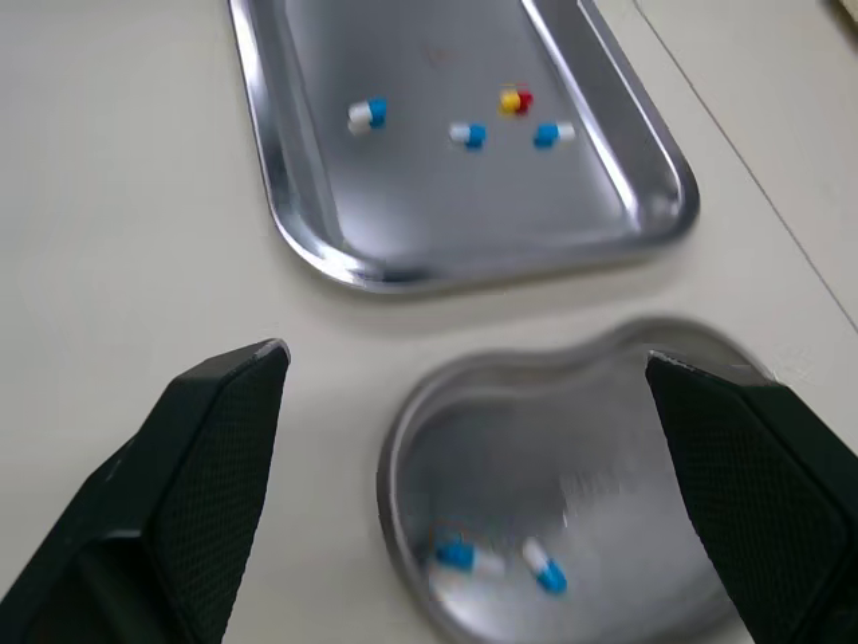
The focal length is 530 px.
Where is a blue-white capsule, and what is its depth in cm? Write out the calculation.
Pixel: (469, 134)
Opposite edges: (449, 136), (485, 136)
Apparent size = 485 − 449 = 36 px
True size ≈ 1.8 cm
Distance from the camera = focal length × true size / apparent size = 530 × 1.8 / 36 = 26.5 cm
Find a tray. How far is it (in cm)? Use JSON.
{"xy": [368, 228], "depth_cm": 23.3}
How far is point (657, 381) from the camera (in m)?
0.101
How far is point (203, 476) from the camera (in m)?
0.065
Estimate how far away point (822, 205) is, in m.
0.314
